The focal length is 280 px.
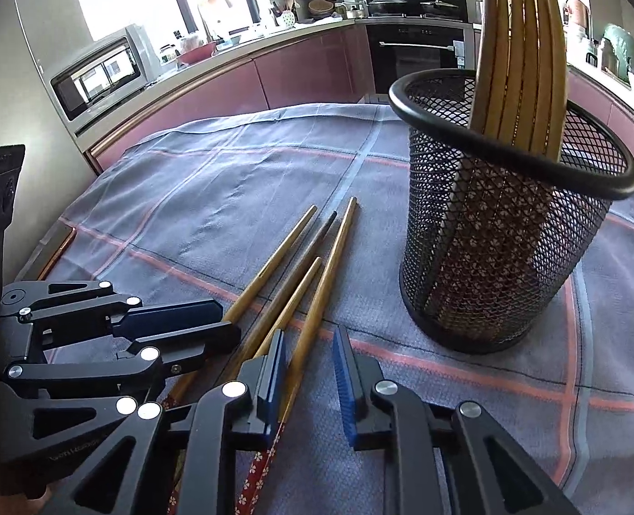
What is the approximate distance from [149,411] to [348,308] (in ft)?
0.331

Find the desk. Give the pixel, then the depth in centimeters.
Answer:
(139, 216), 23.6 centimeters

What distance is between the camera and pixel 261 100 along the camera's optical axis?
97.5 cm

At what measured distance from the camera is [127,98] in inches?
24.26

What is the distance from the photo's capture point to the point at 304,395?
11.1cm

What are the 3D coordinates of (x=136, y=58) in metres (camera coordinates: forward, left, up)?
(0.559, 0.547, 0.631)

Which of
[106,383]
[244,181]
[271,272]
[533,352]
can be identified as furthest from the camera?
[244,181]

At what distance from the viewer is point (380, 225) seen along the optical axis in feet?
0.554

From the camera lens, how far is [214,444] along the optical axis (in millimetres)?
52

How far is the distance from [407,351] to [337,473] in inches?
2.41

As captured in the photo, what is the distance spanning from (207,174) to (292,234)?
14.1 centimetres

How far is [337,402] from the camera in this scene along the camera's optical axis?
0.349 feet

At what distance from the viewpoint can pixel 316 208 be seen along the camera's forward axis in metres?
0.186

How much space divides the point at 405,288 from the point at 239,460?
0.112 meters

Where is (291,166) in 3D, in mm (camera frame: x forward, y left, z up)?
(229, 21, 78)

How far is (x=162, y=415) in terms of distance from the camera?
60 mm

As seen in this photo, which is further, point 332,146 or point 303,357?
point 332,146
